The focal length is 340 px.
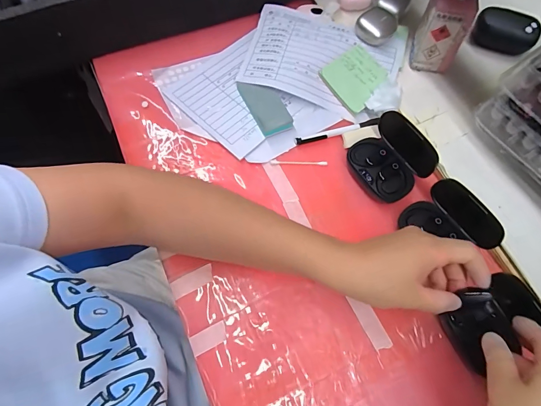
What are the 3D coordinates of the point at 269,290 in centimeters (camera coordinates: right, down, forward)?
(-0.1, 9.5, 37.1)

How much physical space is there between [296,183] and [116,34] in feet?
1.042

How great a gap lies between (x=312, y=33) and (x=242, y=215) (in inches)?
12.47

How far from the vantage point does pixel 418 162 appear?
0.381 m

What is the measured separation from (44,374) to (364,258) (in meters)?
0.230

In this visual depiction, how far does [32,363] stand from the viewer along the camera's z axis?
0.205 m

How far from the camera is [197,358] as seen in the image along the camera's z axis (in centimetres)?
33.8

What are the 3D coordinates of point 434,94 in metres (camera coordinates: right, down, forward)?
(0.229, -0.152, 0.457)

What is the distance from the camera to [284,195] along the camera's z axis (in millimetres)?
411

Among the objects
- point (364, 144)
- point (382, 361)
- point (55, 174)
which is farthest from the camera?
point (364, 144)

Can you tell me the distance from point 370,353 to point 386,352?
0.67 inches

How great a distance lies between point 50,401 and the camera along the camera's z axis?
20.8 cm

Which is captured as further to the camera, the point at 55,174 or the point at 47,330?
the point at 55,174

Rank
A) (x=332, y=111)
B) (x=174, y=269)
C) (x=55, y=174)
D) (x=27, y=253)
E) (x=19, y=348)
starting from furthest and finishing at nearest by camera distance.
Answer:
(x=332, y=111) > (x=174, y=269) > (x=55, y=174) > (x=27, y=253) > (x=19, y=348)

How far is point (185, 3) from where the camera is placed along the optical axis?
475mm

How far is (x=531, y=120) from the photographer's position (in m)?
0.342

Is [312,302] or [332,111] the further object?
[332,111]

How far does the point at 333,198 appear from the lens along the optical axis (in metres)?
0.412

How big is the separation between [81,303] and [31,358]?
0.046 metres

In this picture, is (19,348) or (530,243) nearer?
(19,348)

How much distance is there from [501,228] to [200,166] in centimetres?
33.8

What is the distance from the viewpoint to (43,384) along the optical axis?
0.207 m

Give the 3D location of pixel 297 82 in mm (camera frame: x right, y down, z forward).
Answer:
(37, -161, 456)
